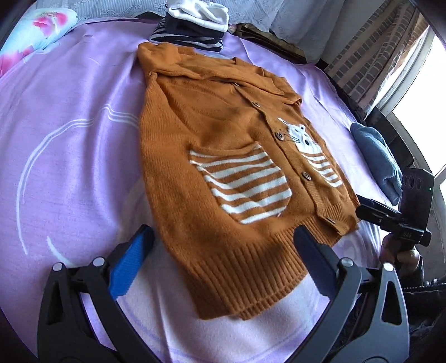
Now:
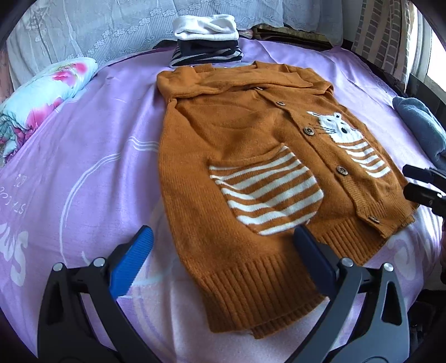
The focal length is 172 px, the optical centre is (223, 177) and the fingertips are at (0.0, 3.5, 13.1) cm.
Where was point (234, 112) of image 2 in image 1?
[213, 102]
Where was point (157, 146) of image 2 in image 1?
[135, 120]
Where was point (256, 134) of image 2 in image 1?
[234, 128]
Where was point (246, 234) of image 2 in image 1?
[230, 222]
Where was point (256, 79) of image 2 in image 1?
[236, 75]
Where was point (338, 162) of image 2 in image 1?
[303, 168]
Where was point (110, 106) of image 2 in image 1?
[84, 66]
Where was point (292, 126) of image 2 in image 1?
[265, 128]
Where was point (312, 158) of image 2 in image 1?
[281, 161]
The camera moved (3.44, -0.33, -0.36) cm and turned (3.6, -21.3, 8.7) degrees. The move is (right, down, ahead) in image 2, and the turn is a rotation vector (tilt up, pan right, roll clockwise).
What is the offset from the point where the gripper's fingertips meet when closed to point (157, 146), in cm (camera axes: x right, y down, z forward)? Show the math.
In image 1: (135, 120)
Lens distortion: too large to triangulate
Depth ≈ 16.7 cm
Right of the camera ≈ -6.7 cm
Down from the camera ≈ -3.2 cm
From the fingertips = (right, down, depth) − fingertips = (-6.7, -3.2, 16.7) − (0.0, 3.5, 13.1) = (-6.7, -6.7, 3.6) cm
Between the fingers? no
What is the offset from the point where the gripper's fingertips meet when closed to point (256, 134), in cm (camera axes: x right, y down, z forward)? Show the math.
In image 1: (234, 128)
Lens distortion: small
With the camera's turn undone = (234, 128) rotated by (-3.6, 21.3, -8.7) degrees = (294, 129)
Shift in x = 294 − 256 = 38 px
Pixels from centre = 294 − 223 = 71 px
Depth = (focal length × move right − pixels from centre × move ahead) ÷ shift = (172 × 3.44 − 71 × (-0.36)) ÷ 38 = (591.68 − (-25.56)) ÷ 38 = 617.24 ÷ 38 = 16.2 cm
Right of the camera ≈ 3.3 cm
Down from the camera ≈ -4.3 cm
From the fingertips = (right, down, depth) − fingertips = (3.3, -4.3, 16.2) − (0.0, 3.5, 13.1) = (3.3, -7.8, 3.1) cm
Between the fingers? no
